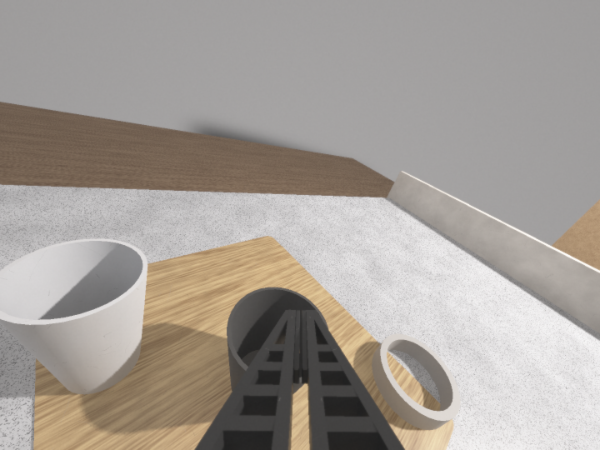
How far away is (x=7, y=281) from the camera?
143 mm

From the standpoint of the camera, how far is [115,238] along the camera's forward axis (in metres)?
0.338

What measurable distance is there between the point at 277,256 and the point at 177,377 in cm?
22.4

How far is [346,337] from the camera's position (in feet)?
0.988

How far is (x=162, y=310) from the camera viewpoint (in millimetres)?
263

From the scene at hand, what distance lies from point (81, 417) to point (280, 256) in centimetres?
28.3

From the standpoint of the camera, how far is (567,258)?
51.5 cm

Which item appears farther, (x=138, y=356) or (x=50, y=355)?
(x=138, y=356)

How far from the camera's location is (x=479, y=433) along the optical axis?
24.6cm

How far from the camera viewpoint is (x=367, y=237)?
22.11 inches

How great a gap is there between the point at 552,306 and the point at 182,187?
2.557 meters

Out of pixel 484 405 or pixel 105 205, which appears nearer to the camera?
pixel 484 405

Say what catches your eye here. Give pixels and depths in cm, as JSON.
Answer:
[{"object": "cup", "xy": [72, 290], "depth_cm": 18.7}]

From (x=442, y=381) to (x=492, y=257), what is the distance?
524 millimetres

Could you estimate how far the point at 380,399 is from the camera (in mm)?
246

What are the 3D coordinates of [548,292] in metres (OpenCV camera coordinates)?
(0.598, 0.163, 0.543)

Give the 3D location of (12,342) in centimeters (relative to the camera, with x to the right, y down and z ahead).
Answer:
(-25.9, 10.5, 20.3)

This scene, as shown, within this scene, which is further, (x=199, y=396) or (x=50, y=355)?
(x=199, y=396)
